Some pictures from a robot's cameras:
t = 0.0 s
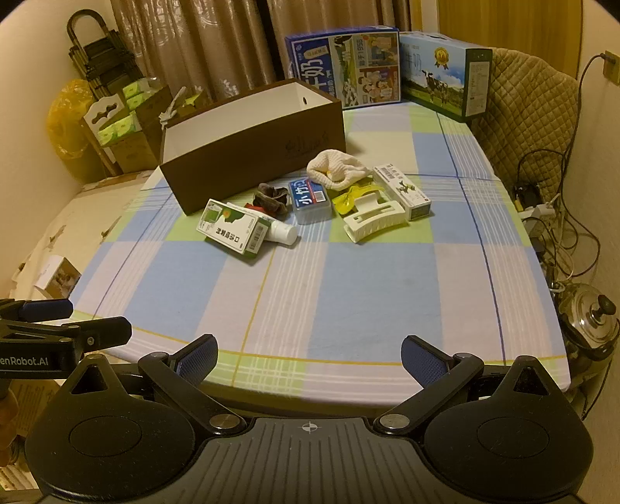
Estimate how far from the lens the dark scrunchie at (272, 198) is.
The camera is separated from the dark scrunchie at (272, 198) by 433 mm.
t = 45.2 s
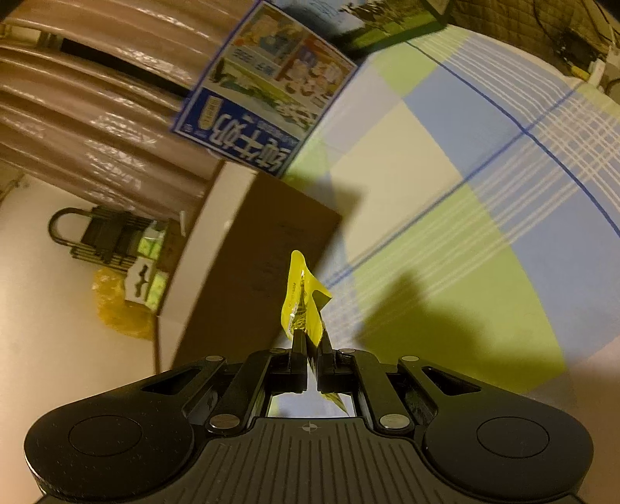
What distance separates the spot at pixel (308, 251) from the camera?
The estimated depth of the spot at pixel (308, 251) from the camera is 337 mm.
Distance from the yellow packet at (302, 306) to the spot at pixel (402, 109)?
In the real scene, the spot at pixel (402, 109) and the yellow packet at (302, 306) are separated by 301 mm, point to point.
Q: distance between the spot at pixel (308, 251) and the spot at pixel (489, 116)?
The Euclidean distance from the spot at pixel (308, 251) to the spot at pixel (489, 116) measures 248 mm.
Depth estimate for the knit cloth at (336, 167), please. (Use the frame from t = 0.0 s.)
Relative to the camera, the knit cloth at (336, 167) sits at a depth of 427 mm.
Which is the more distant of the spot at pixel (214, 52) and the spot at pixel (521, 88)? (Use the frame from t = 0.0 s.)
Comparing the spot at pixel (521, 88) and the spot at pixel (214, 52), the more distant object is the spot at pixel (214, 52).
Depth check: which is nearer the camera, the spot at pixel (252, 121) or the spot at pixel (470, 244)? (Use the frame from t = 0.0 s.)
Checking the spot at pixel (252, 121) against the spot at pixel (470, 244), the one with less depth is the spot at pixel (470, 244).
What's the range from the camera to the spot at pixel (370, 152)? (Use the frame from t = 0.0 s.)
The distance between the camera and the spot at pixel (370, 152) comes out to 545 mm.
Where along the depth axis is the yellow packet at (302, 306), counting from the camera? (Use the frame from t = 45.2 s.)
The yellow packet at (302, 306) sits 138 mm from the camera.
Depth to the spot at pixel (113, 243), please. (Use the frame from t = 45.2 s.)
The range from the camera to the spot at pixel (113, 243) is 1698 mm.
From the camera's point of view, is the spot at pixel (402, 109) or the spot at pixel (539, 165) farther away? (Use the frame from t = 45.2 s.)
Of the spot at pixel (539, 165) and the spot at pixel (402, 109), the more distant from the viewpoint is the spot at pixel (402, 109).
